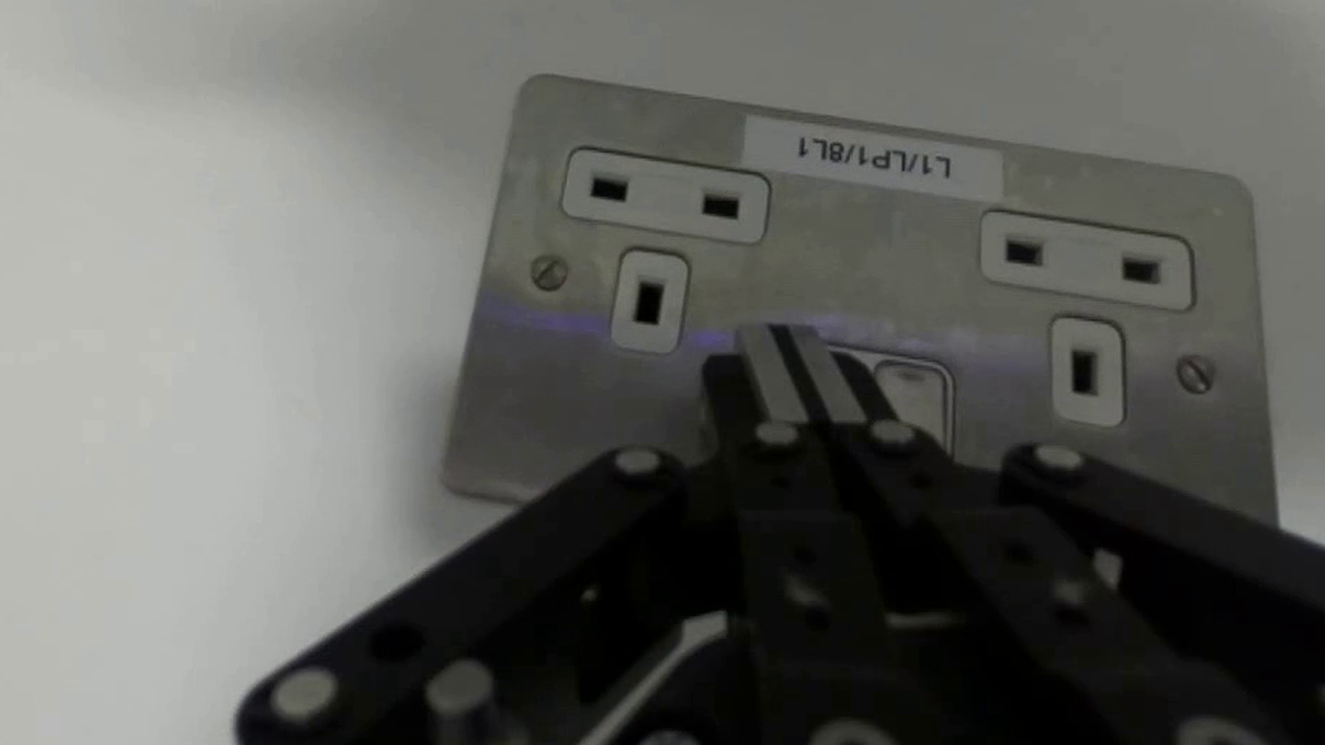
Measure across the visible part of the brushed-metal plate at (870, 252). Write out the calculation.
True span ≈ 14.8 cm
Opposite edges: (478, 287), (1262, 310)
Span in pixels = √((1262 − 478)² + (310 − 287)²) = 784 px
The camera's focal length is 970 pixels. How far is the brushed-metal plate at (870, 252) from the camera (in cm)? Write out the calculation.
Depth = focal length × true span / span in pixels = 970 × 14.8 / 784 = 18.3 cm
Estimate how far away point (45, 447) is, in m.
0.174
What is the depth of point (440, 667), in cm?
8.7
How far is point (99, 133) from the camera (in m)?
0.196
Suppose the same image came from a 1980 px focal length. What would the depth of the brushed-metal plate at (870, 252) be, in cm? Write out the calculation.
Depth = focal length × true span / span in pixels = 1980 × 14.8 / 784 = 37.4 cm
